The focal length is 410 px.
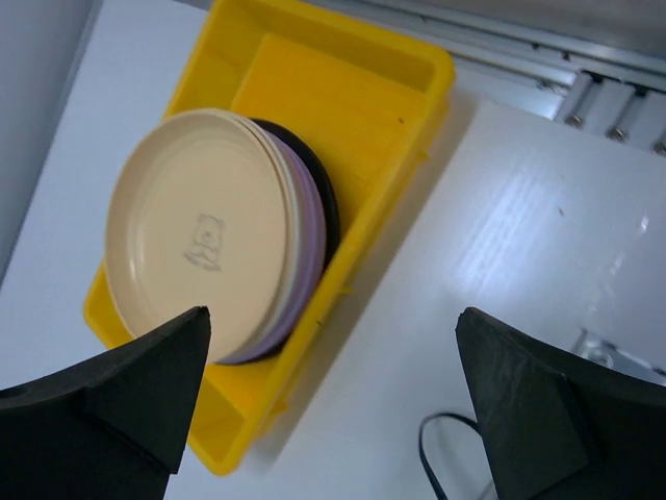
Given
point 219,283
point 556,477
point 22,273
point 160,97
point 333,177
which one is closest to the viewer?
point 556,477

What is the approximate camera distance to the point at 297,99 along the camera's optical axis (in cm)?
38.9

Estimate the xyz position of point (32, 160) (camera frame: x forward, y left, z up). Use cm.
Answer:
(64.6, 49.2, 15.0)

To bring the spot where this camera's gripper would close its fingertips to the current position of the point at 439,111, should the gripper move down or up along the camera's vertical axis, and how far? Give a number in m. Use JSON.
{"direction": "up", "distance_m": 0.124}

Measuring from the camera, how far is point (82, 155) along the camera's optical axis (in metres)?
0.549

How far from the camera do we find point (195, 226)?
34.1 cm

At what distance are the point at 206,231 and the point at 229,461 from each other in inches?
7.42

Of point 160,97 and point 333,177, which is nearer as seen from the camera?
point 333,177

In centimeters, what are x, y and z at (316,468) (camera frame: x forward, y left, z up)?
(35.6, 2.1, -18.6)

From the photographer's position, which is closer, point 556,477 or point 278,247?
point 556,477

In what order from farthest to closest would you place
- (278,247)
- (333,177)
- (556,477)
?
1. (333,177)
2. (278,247)
3. (556,477)

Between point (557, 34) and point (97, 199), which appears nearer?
point (557, 34)

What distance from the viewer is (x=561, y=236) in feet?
0.928

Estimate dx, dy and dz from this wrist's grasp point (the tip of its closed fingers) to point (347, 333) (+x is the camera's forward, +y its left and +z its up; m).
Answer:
(0.201, -0.008, -0.046)

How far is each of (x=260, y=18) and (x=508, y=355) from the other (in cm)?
39.9

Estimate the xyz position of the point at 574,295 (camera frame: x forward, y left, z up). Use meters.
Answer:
(0.277, -0.160, -0.027)

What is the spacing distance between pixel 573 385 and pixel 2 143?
0.792 metres

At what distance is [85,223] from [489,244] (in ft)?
1.644

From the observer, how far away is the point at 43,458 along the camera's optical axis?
0.211ft

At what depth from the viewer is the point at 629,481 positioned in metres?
0.064

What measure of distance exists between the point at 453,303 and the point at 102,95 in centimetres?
52.4

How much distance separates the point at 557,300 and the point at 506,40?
0.673 feet

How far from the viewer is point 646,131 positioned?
0.269 meters

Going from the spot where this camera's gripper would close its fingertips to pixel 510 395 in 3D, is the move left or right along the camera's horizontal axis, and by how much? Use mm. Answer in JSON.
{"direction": "right", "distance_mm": 46}

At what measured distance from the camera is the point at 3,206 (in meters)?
0.644

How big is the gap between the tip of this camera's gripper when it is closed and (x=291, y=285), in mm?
139

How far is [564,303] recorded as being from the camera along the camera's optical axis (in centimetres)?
27.9
